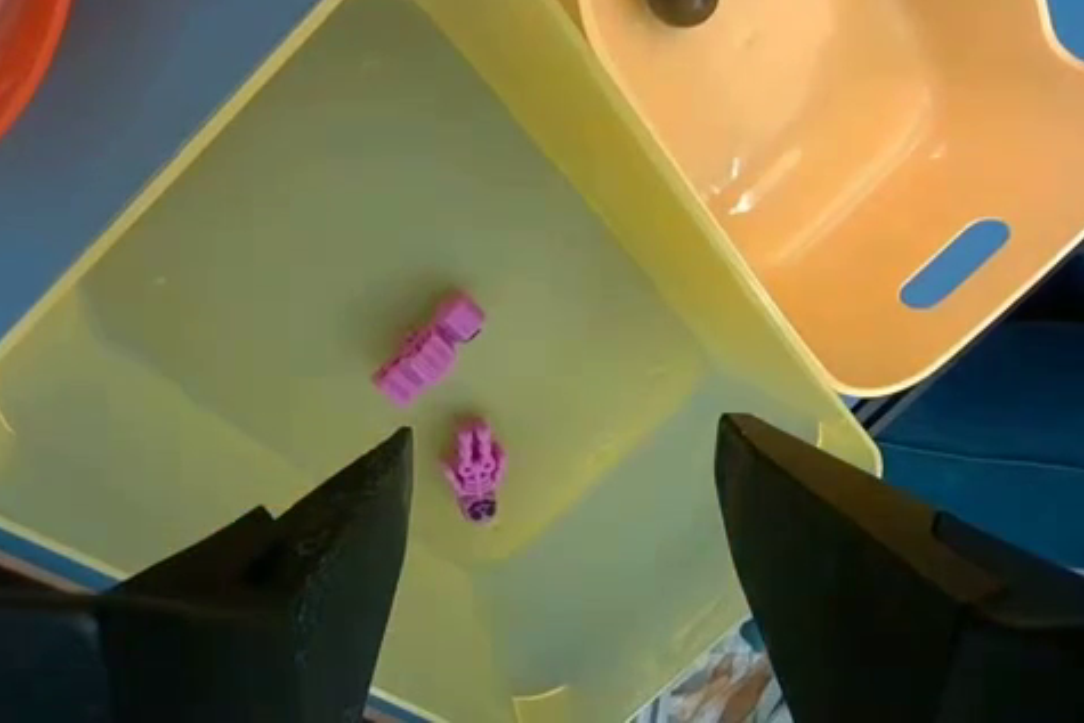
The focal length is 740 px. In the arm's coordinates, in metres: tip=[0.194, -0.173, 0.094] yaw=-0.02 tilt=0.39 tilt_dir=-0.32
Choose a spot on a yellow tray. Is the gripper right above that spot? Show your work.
Yellow tray: pixel (199, 359)
Spot straight below the gripper: (380, 235)
Error right in the image ~ -0.049 m
Error up in the image ~ -0.029 m
Image right, in the arm's axes = (cos(yaw), sin(yaw)) = (cos(-0.02), sin(-0.02)) = (1.000, -0.020)
Image up, in the arm's axes = (-sin(yaw), cos(yaw)) = (0.020, 1.000)
Move = error right * image right + error up * image up = -0.049 * (1.000, -0.020) + (-0.029) * (0.020, 1.000) = (-0.050, -0.028) m
New position = tip + move = (0.194, -0.173) + (-0.050, -0.028) = (0.144, -0.201) m
Distance to move = sqrt((-0.050)**2 + (-0.028)**2) = 0.057 m
Lined up (within 0.02 m)? 0.057 >= 0.02, so no
